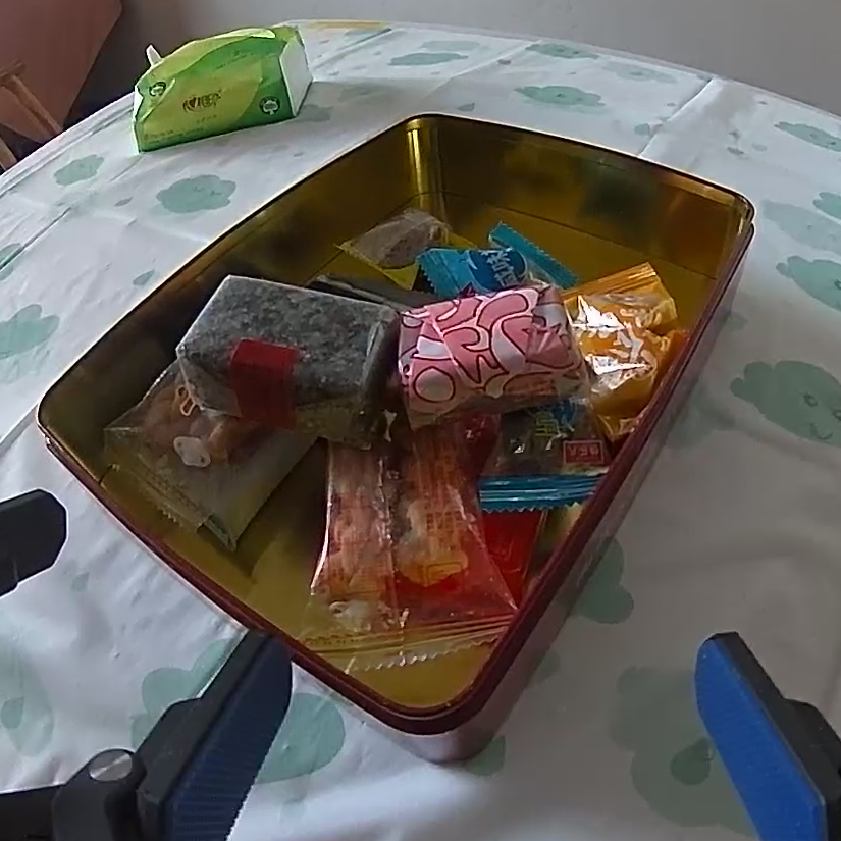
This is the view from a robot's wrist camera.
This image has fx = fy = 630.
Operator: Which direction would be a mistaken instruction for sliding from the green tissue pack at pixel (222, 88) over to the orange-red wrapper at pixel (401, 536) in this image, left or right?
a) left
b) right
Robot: a
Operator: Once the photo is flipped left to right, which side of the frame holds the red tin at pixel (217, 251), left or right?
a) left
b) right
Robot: b
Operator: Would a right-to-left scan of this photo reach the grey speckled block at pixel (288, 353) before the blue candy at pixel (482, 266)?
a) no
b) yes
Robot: a
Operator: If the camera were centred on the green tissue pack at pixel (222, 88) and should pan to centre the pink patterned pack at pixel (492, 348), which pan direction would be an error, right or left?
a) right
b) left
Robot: b
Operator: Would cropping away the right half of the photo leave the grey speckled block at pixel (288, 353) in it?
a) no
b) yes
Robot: b
